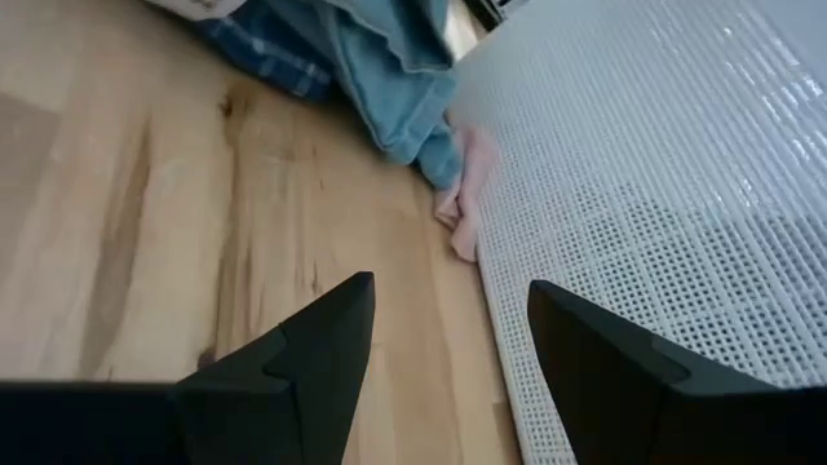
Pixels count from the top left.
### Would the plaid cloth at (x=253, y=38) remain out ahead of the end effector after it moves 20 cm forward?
no

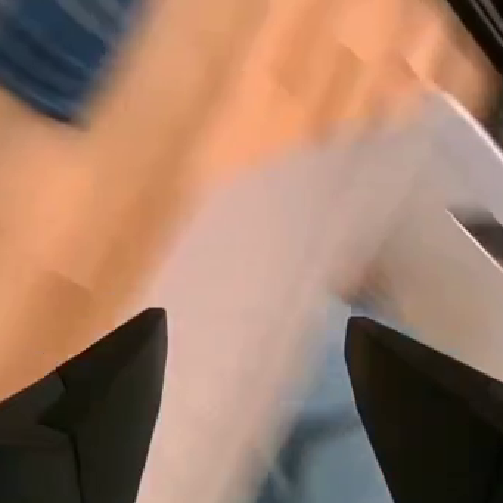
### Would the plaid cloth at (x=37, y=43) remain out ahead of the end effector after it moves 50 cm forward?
no

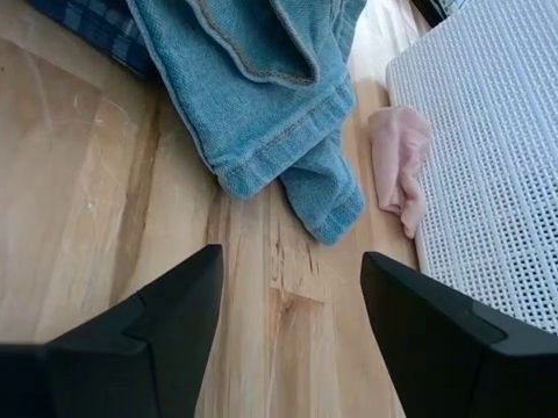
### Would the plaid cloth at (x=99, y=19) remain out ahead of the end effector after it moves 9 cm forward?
no

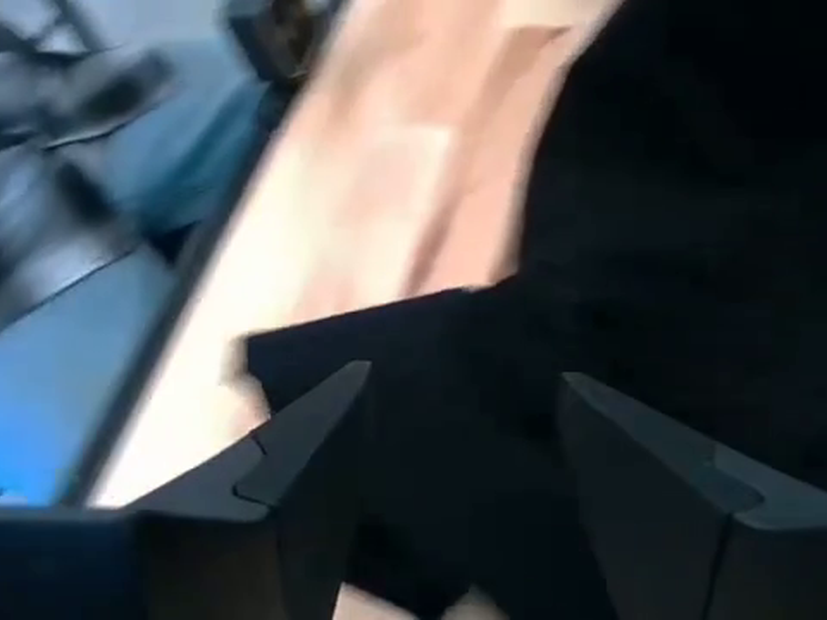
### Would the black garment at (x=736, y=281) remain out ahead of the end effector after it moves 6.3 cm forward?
yes

